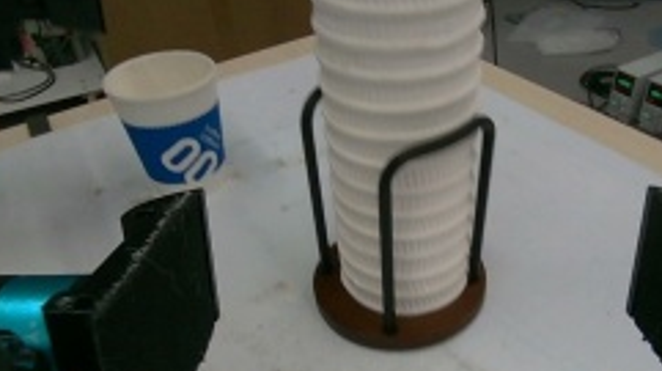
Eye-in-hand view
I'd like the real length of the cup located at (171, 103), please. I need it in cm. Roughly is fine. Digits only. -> 10
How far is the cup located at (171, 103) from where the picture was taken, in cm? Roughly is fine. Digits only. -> 40
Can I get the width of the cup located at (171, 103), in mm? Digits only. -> 68
